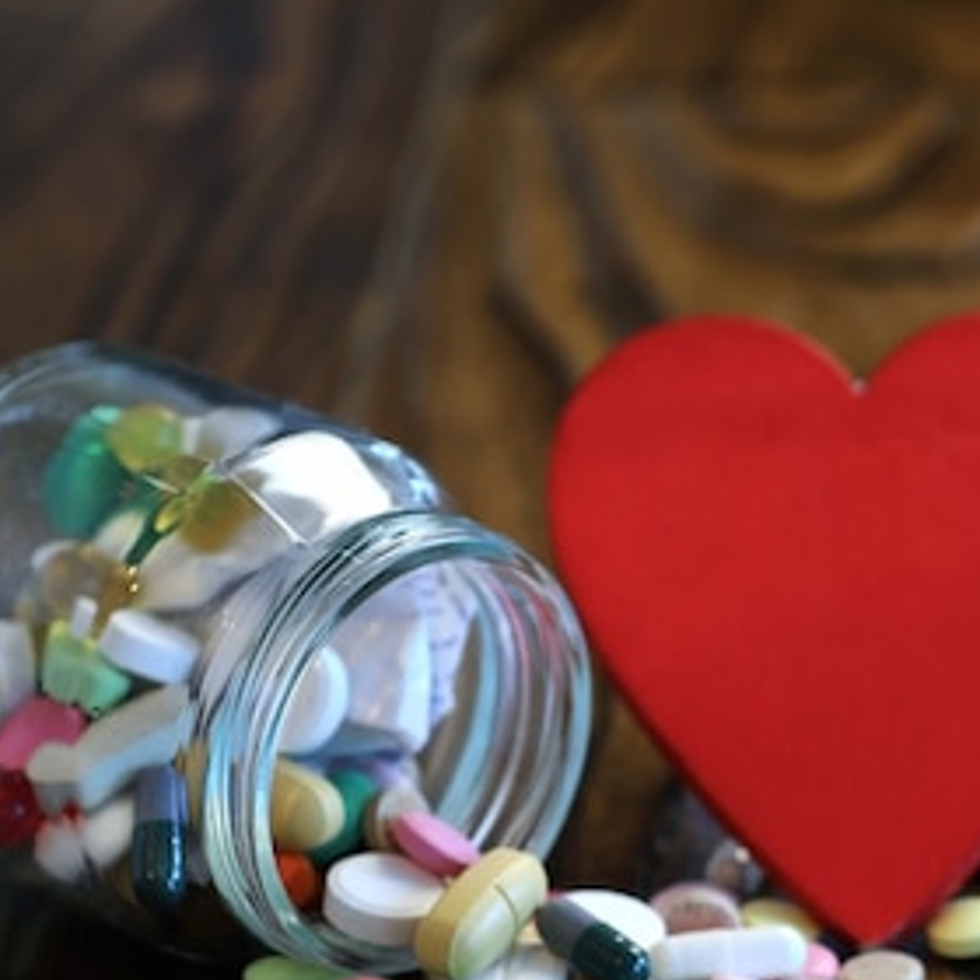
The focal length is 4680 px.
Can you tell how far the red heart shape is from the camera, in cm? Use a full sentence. From the lens, the red heart shape is about 42.4 centimeters away.
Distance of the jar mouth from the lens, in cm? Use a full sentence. The depth of the jar mouth is 42.0 centimeters.
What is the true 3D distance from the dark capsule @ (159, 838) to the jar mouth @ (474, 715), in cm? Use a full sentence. Between the dark capsule @ (159, 838) and the jar mouth @ (474, 715), the distance is 3.8 centimeters.
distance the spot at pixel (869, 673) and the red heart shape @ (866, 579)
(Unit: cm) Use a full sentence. The distance from the spot at pixel (869, 673) to the red heart shape @ (866, 579) is 0.9 centimeters.
